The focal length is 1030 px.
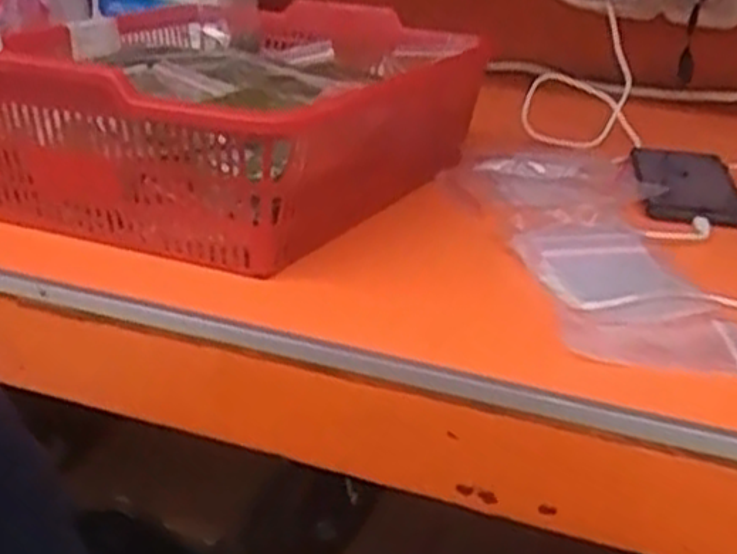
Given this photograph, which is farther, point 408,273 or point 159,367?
point 408,273

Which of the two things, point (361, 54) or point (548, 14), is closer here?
point (361, 54)

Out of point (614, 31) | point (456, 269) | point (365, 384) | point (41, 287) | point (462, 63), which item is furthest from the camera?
point (614, 31)

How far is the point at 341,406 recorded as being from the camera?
1.717ft

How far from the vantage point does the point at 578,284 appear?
67.2 cm

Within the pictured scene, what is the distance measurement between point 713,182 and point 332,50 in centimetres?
35.7

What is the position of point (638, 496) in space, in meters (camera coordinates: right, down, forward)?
(0.124, 0.101, 0.474)

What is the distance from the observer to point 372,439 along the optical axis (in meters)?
0.521

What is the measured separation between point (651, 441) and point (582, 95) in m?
0.603

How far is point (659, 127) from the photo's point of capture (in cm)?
112.9

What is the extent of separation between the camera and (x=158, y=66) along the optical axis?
2.354 feet

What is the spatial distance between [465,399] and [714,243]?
36.5cm

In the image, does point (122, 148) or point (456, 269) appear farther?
point (456, 269)

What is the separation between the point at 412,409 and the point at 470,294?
280 mm

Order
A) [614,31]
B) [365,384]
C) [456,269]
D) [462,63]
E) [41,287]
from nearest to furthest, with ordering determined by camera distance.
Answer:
[365,384]
[41,287]
[456,269]
[462,63]
[614,31]

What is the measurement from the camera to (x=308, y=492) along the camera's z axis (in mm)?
1421

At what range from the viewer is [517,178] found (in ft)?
2.710

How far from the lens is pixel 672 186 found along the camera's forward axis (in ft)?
3.133

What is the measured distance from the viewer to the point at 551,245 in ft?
2.198

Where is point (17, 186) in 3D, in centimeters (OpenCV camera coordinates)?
(-22.4, -5.7, 65.4)

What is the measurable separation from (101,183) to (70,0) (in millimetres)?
708

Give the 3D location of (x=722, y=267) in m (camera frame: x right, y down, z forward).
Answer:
(0.270, -0.007, 0.795)

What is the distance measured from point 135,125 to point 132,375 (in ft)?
0.479
